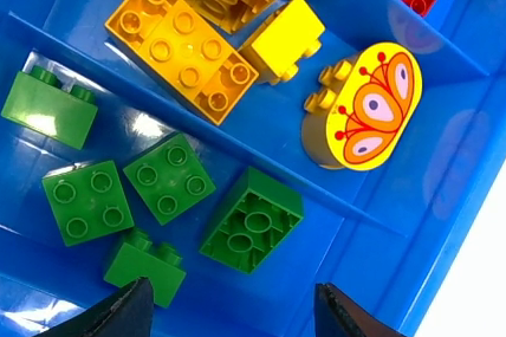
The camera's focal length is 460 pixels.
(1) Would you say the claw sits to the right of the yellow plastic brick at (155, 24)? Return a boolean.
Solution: True
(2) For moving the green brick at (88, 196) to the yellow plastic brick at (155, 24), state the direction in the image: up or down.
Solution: Up
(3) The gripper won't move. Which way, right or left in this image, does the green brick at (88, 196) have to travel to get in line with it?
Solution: Right
